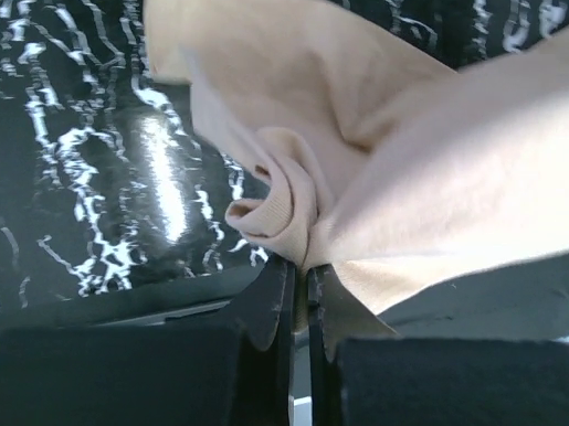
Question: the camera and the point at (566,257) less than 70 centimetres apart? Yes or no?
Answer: Yes.

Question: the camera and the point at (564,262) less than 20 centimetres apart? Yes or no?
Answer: No.

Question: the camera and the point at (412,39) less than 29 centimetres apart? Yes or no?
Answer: No.

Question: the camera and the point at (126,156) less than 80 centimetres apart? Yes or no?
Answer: Yes.

